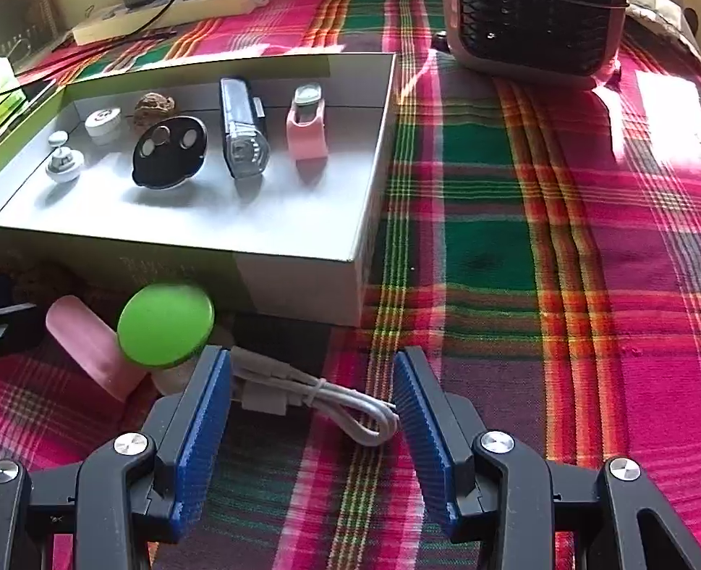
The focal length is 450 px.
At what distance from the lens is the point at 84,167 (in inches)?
9.43

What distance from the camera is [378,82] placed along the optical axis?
22.9cm

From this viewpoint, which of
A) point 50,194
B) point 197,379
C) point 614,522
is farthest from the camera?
point 50,194

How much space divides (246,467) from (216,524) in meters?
0.021

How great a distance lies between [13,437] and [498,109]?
297 mm

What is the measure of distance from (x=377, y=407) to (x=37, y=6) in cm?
72.5

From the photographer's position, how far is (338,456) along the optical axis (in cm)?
13.1

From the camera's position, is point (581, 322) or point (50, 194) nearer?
point (581, 322)

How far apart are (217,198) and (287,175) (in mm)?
36

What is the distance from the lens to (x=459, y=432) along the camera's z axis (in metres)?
0.085

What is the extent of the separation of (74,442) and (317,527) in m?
0.094

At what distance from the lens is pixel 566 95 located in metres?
0.246

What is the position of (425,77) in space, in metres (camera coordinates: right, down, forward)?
(0.052, -0.134, 0.267)

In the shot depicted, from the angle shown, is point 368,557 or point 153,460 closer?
point 153,460

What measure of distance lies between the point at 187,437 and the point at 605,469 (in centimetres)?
8.3

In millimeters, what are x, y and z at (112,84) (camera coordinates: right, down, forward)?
(-163, -136, 252)

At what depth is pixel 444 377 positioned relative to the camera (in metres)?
0.145

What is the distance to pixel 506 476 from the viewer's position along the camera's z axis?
7.3 cm

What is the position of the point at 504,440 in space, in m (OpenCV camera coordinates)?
(0.031, 0.032, 0.082)

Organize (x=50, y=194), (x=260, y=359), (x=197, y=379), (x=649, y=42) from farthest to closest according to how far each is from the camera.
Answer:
(x=649, y=42) > (x=50, y=194) > (x=260, y=359) > (x=197, y=379)

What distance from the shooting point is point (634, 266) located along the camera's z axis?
0.534 ft

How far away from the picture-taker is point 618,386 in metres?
0.134
